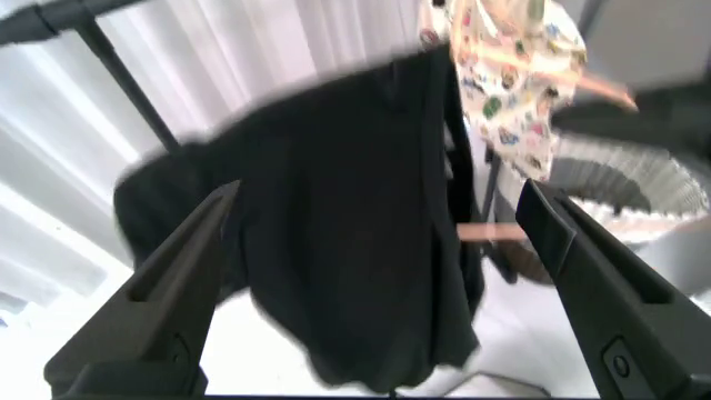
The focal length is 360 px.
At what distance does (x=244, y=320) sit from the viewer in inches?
51.89

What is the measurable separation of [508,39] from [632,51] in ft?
3.97

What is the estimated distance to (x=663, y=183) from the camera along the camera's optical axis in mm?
989

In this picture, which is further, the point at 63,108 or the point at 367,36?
the point at 367,36

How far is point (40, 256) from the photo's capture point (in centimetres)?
123.9

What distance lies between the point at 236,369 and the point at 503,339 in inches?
35.33

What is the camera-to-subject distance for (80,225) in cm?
122.5

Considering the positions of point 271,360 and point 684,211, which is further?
point 271,360

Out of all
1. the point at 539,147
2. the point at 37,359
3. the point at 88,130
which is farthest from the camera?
the point at 37,359

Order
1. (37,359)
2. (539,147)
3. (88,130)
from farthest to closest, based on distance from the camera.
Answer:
(37,359) → (88,130) → (539,147)

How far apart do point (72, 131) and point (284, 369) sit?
0.96 metres

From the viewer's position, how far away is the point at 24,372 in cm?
128.9

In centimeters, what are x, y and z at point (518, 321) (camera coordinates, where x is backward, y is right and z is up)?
(-119.3, 55.1, -39.5)

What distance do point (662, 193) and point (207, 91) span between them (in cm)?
134.8

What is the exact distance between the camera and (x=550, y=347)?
1115 mm

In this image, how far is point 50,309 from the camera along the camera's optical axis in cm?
141.3

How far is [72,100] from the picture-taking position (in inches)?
37.12

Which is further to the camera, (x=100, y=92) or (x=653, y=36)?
(x=653, y=36)

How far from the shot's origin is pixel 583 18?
148.9 centimetres

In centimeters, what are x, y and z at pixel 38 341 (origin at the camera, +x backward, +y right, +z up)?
(-135.2, -118.0, -52.4)

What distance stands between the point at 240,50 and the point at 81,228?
2.717 ft

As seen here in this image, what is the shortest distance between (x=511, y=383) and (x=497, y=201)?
0.54 meters

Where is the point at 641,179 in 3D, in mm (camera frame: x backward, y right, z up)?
(-1058, 857, 69)
